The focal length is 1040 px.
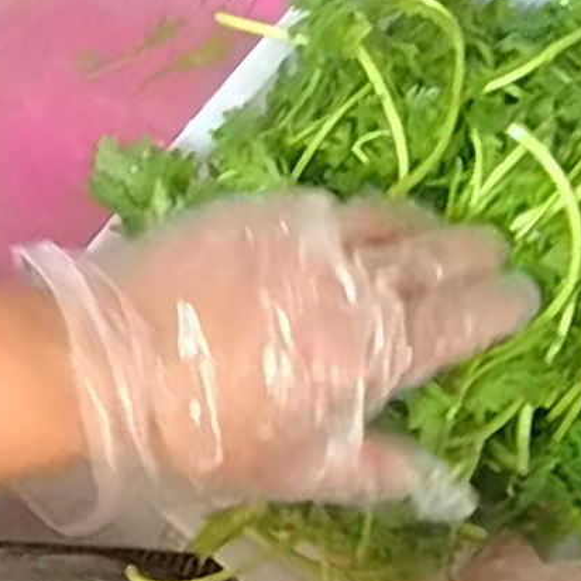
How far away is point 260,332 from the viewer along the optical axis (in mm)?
307

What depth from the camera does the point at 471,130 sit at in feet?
1.372

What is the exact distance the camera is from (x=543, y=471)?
44.4 centimetres

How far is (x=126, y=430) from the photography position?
299 millimetres

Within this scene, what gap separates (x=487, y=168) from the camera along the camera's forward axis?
16.28 inches

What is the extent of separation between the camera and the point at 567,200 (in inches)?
15.35

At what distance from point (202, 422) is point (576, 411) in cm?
20.3

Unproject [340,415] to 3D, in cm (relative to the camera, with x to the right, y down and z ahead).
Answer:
(1.5, 3.7, 31.6)

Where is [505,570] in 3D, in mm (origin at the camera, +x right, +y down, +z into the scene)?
(82, 107, 415)

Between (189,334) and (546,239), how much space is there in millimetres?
159

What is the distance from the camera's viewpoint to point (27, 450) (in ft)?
0.966

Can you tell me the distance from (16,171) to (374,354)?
0.433 metres

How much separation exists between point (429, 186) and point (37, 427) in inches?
7.86

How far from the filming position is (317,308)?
30.9 centimetres

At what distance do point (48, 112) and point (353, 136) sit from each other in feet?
1.048

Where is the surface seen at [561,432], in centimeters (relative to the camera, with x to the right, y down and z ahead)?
(11.4, 5.9, 44.9)

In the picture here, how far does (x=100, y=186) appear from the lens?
0.440 metres
